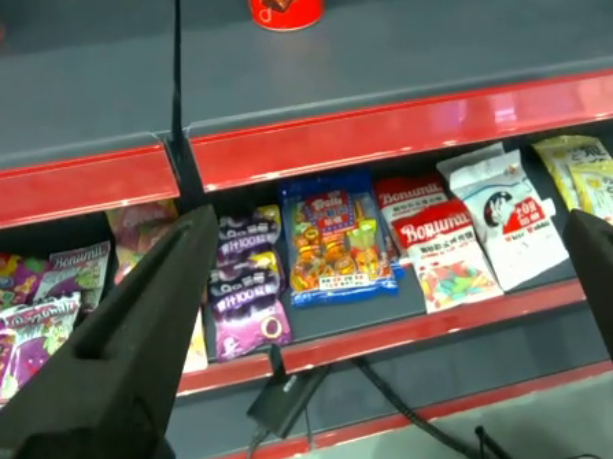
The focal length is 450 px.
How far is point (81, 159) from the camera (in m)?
0.316
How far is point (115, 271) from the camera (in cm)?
76.1
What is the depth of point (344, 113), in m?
0.330
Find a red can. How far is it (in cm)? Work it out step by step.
Pixel: (276, 11)
Edges: (251, 10), (322, 10)
Apparent size = 322 - 251 = 71 px
Actual size ≈ 6.3 cm
Depth = focal length * actual size / apparent size = 450 * 6.3 / 71 = 39.9 cm
